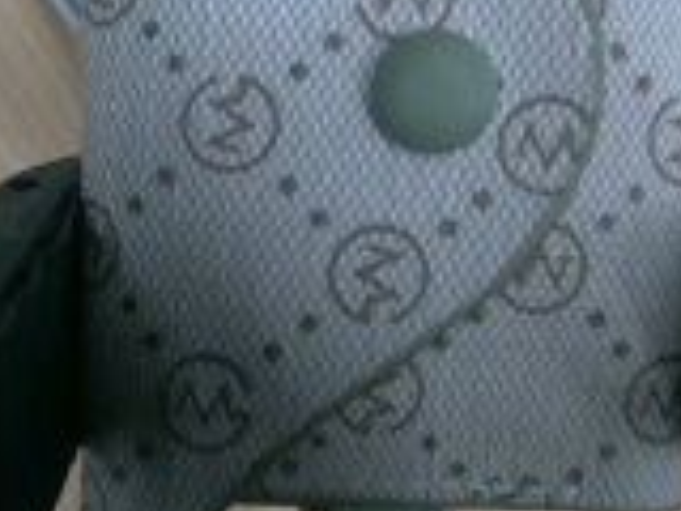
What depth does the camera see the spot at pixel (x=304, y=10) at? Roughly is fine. That's 8 cm.
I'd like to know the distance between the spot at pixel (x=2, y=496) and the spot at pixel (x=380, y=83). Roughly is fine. The distance is about 4 cm.
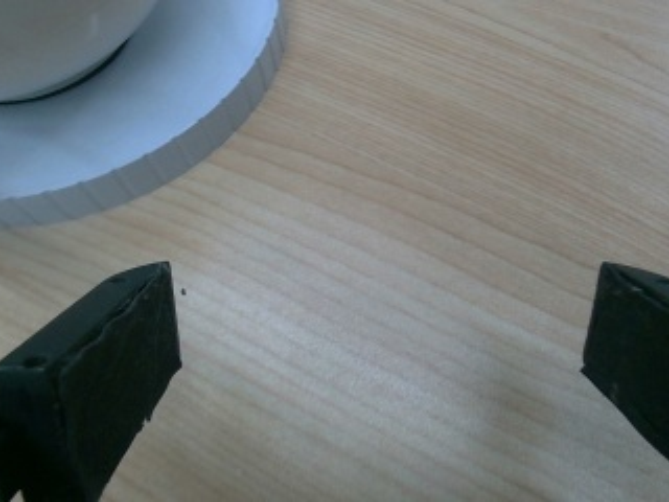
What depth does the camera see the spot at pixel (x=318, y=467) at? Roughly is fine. That's 11 cm.
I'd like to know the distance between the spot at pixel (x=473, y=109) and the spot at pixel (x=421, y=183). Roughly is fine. The distance is about 4 cm.
